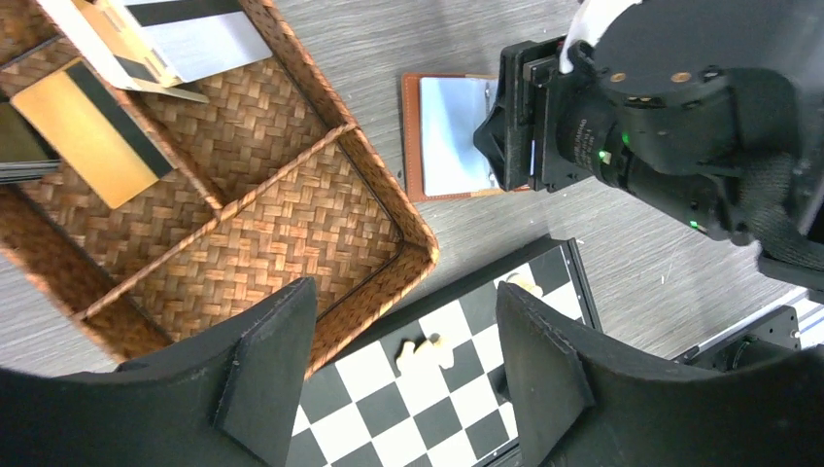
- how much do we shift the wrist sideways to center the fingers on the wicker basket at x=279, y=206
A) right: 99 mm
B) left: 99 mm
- B)
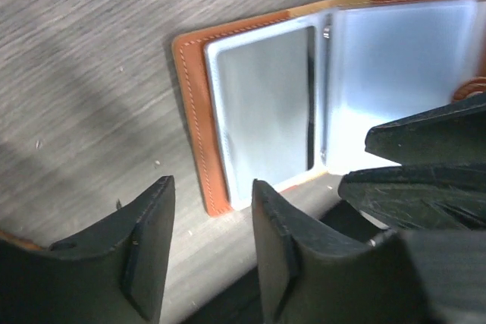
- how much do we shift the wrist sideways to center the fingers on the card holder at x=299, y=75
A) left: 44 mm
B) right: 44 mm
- B)
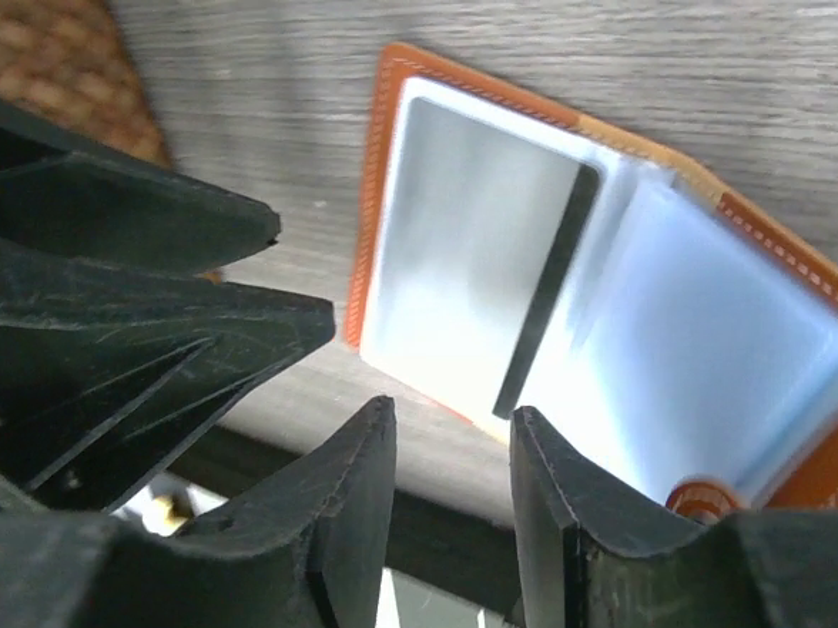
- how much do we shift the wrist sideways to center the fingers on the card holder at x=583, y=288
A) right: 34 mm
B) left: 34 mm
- A)
